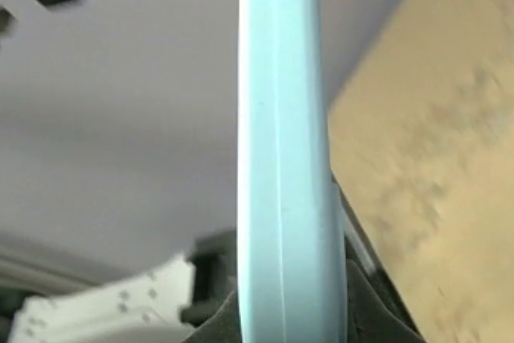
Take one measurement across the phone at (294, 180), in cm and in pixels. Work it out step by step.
Actual size ~ 1.2 cm
Edge pixels: (238, 184), (332, 179)
Size in the image = sqrt((332 - 238)**2 + (184 - 179)**2) = 94 px
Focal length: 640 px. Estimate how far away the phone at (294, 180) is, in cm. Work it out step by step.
Depth = focal length * actual size / size in the image = 640 * 1.2 / 94 = 8.2 cm
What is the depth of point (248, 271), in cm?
8.1
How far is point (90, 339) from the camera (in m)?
0.50
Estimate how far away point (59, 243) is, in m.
0.76
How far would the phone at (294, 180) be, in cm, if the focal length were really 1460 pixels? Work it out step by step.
Depth = focal length * actual size / size in the image = 1460 * 1.2 / 94 = 18.6 cm
